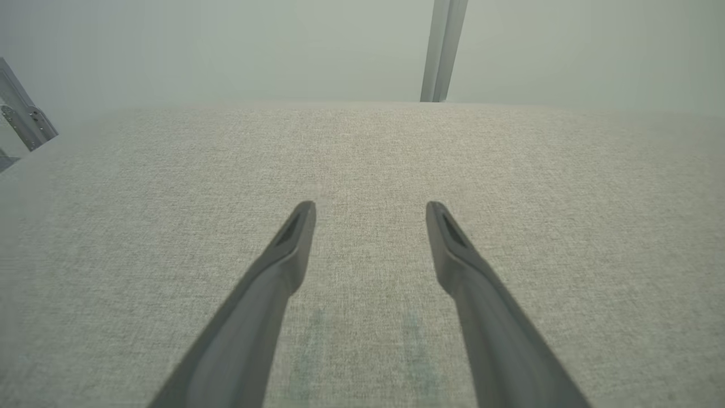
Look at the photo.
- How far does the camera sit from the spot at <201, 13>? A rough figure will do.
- Its depth is about 54 centimetres.
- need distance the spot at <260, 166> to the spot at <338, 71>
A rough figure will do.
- I get 46 centimetres.
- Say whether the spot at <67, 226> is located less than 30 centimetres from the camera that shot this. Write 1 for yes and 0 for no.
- 1
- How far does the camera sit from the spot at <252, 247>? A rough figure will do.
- Around 17 centimetres.
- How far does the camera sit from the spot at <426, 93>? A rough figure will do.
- I'd say 68 centimetres.
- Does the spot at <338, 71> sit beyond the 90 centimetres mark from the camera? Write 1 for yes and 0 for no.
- 0
